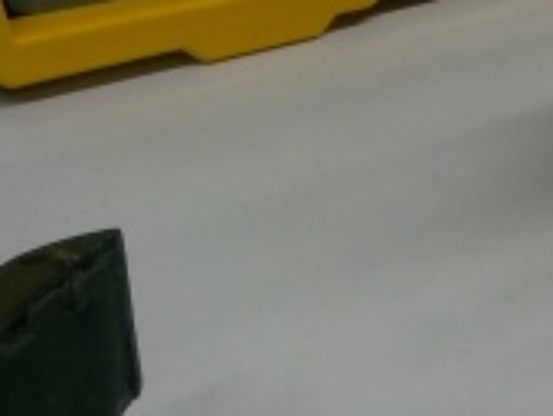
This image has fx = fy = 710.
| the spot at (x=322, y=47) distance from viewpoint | 289 mm |
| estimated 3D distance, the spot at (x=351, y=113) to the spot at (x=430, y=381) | 116 mm |
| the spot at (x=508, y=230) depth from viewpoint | 205 mm |
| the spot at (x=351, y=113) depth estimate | 254 mm |
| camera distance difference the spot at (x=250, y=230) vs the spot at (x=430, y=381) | 43 mm |
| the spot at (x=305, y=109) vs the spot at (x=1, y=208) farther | the spot at (x=305, y=109) |
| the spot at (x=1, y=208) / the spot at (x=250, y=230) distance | 71 mm |
